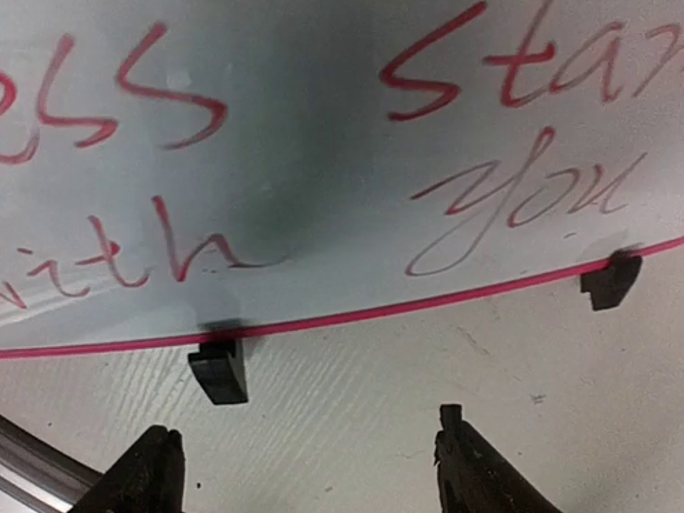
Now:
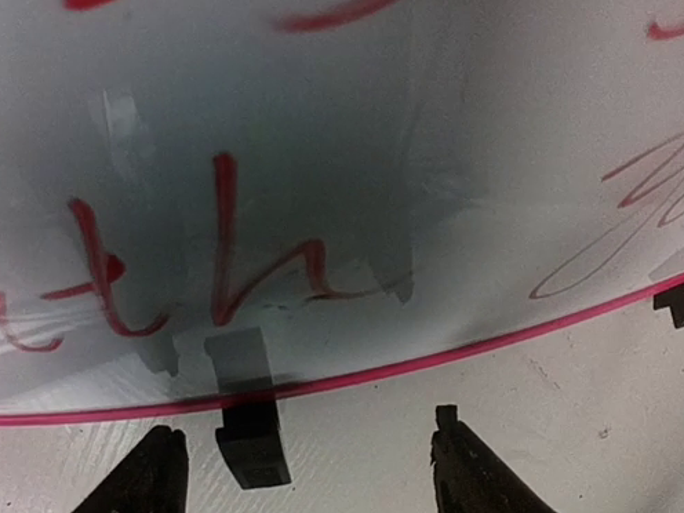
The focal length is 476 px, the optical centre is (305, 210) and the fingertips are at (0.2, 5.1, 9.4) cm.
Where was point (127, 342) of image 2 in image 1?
[128, 291]
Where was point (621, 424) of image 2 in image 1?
[556, 392]
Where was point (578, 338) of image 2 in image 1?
[504, 312]
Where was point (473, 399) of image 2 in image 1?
[408, 355]
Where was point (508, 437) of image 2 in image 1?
[443, 392]
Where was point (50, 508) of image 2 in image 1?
[81, 427]
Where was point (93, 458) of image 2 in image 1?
[113, 385]
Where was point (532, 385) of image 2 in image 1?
[462, 349]
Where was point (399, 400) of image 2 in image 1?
[343, 348]
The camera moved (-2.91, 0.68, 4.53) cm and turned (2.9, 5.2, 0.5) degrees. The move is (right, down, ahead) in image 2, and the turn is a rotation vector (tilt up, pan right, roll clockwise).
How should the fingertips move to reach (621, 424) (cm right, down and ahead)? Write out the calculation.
In image 1: (556, 392)
Lens distortion: too large to triangulate
Depth ≈ 15.5 cm
Right of the camera ≈ 13.2 cm
Down from the camera ≈ 9.0 cm
From the fingertips = (right, down, depth) − fingertips = (13.2, 9.0, 15.5) − (0.2, 5.1, 9.4) = (13.0, 3.9, 6.1) cm
If I closed now, would that point be between the fingertips? no
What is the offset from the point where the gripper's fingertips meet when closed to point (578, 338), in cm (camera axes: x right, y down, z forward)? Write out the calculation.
In image 1: (504, 312)
Lens distortion: too large to triangulate
Depth ≈ 14.6 cm
Right of the camera ≈ 9.7 cm
Down from the camera ≈ 4.6 cm
From the fingertips = (right, down, depth) − fingertips = (9.7, 4.6, 14.6) − (0.2, 5.1, 9.4) = (9.5, -0.5, 5.2) cm
If I closed now, would that point be between the fingertips? no
